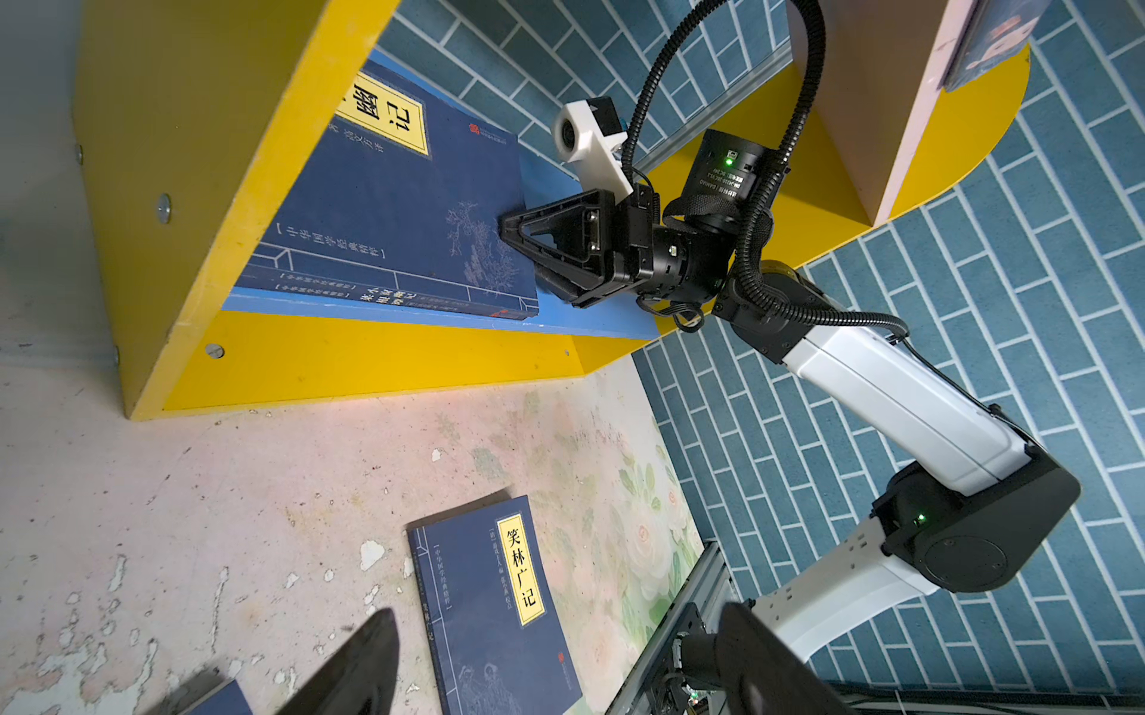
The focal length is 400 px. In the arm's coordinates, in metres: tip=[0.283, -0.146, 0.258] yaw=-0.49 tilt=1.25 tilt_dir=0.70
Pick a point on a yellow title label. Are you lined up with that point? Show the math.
Yellow title label: pixel (519, 562)
Spot straight below the gripper: (223, 667)
Gap right in the picture ~ 0.213 m
Gap up in the picture ~ 0.087 m
Picture right, in the arm's axes = (cos(yaw), sin(yaw)) = (cos(-0.49), sin(-0.49)) = (0.882, -0.471)
Picture up, in the arm's axes = (-sin(yaw), cos(yaw)) = (0.471, 0.882)
Move = gap right * picture right + gap up * picture up = 0.213 * (0.882, -0.471) + 0.087 * (0.471, 0.882) = (0.229, -0.024) m
Goal = tip + move = (0.283, -0.146) + (0.229, -0.024) = (0.512, -0.170) m
Length of the move = sqrt(0.229**2 + (-0.024)**2) = 0.230 m
Lined up (within 0.02 m)? 0.230 >= 0.02, so no
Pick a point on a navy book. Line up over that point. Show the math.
Navy book: pixel (503, 664)
Spot straight below the gripper: (223, 667)
Gap right in the picture ~ 0.205 m
Gap up in the picture ~ 0.007 m
Picture right, in the arm's axes = (cos(yaw), sin(yaw)) = (cos(-0.49), sin(-0.49)) = (0.882, -0.471)
Picture up, in the arm's axes = (-sin(yaw), cos(yaw)) = (0.471, 0.882)
Move = gap right * picture right + gap up * picture up = 0.205 * (0.882, -0.471) + 0.007 * (0.471, 0.882) = (0.184, -0.090) m
Goal = tip + move = (0.283, -0.146) + (0.184, -0.090) = (0.467, -0.236) m
Length of the move = sqrt(0.184**2 + (-0.090)**2) = 0.205 m
Already lined up (within 0.02 m)? 0.205 >= 0.02, so no
